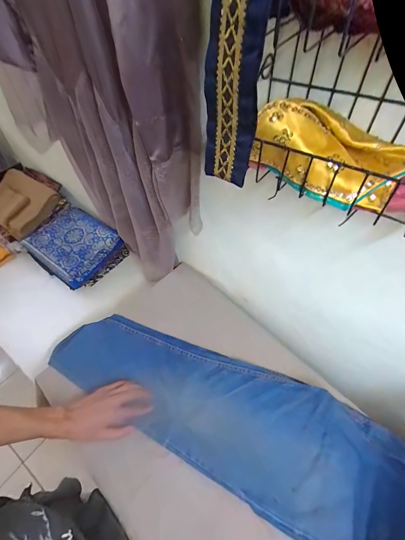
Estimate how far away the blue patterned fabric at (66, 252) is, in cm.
95.0
